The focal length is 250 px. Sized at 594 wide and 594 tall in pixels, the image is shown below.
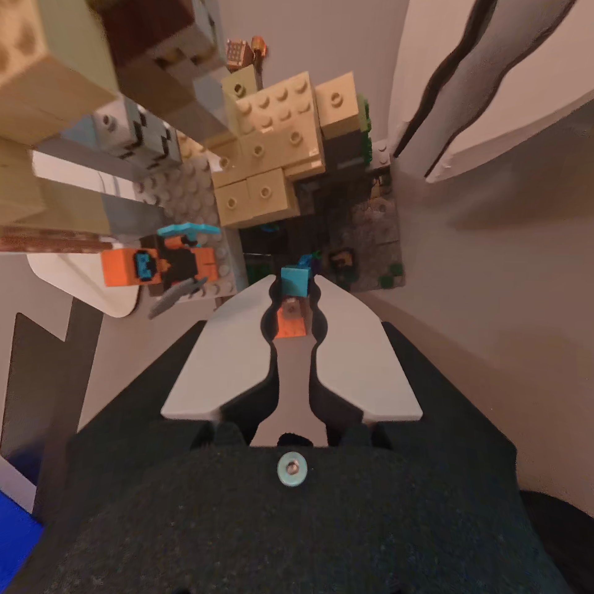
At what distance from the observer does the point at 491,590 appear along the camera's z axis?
0.120ft

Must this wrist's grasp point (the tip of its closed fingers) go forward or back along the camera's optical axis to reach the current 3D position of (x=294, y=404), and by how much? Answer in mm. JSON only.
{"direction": "forward", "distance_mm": 83}

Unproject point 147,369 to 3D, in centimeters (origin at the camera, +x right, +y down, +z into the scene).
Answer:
(-4.4, 2.1, 7.3)

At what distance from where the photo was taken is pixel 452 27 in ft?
0.276

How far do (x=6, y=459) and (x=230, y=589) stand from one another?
593 millimetres

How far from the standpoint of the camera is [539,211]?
156 millimetres

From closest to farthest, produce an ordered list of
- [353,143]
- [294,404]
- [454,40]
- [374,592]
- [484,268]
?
[374,592] → [454,40] → [353,143] → [484,268] → [294,404]

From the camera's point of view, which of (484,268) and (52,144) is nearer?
(52,144)

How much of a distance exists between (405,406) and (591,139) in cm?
20.3

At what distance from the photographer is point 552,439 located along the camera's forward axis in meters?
0.171

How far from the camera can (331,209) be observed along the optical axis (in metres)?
0.189

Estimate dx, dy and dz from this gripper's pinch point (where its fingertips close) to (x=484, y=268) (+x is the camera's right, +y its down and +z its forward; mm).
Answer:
(128, -10, 26)

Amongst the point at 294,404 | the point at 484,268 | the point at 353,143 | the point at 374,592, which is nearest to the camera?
the point at 374,592

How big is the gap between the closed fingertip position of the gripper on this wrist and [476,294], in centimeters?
13.0

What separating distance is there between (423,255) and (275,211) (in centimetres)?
12.5

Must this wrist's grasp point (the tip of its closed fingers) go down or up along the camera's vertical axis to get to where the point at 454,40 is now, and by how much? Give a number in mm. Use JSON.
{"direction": "up", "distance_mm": 79}

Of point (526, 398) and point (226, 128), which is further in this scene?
point (526, 398)

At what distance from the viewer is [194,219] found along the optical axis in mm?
118

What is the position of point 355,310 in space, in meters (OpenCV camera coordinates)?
(0.023, 0.005, 0.100)

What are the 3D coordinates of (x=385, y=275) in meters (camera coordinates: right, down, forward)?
(0.065, -0.016, 0.184)

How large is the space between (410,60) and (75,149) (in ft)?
0.431

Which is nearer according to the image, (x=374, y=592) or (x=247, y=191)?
(x=374, y=592)

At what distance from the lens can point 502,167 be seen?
0.521 feet

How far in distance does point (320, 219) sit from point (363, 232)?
1.36 inches

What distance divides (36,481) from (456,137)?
0.620m

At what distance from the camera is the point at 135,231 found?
0.107m

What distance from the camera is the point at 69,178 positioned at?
0.249m
